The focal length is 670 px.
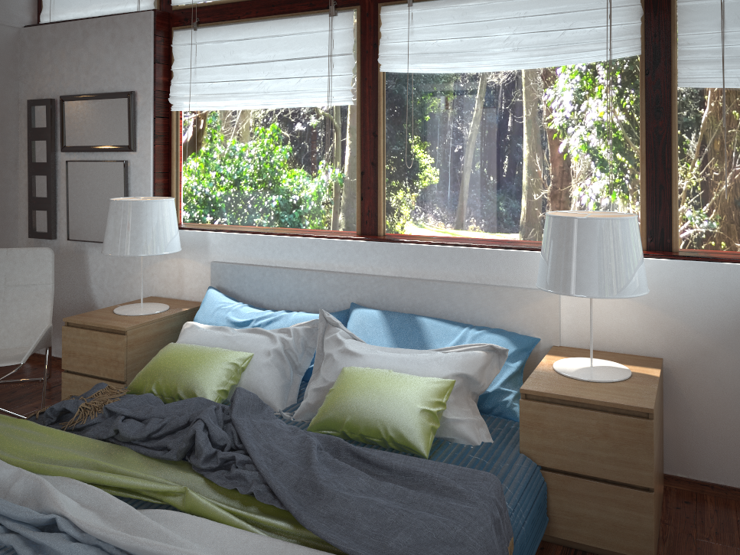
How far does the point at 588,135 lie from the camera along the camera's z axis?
9.52ft

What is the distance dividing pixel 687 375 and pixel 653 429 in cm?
62

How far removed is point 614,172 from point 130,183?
2.72 meters

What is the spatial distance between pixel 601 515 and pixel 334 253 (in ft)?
5.41

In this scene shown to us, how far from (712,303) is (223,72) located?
2.71m

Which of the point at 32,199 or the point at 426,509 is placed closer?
the point at 426,509

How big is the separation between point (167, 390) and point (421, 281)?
1.19 meters

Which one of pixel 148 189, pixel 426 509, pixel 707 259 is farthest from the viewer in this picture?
pixel 148 189

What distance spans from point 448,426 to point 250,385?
85 centimetres

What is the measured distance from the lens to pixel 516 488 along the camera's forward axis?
226cm

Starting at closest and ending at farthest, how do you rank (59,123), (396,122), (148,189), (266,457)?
(266,457) < (396,122) < (148,189) < (59,123)

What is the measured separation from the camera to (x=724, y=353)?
270 cm

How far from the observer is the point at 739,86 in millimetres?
2578

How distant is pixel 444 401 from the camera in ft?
8.20

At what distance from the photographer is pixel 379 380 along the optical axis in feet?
8.35

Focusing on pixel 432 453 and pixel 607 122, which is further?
pixel 607 122

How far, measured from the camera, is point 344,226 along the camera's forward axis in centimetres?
351

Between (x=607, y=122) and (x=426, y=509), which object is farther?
(x=607, y=122)

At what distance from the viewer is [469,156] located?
3.16 meters

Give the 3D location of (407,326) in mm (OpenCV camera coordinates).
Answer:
(166, 211, 3058)

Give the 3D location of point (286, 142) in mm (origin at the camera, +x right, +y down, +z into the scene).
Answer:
(-458, -735, 3594)

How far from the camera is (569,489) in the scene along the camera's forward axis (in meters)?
2.41

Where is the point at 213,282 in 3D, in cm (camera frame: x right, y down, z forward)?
(-86, 2, 373)
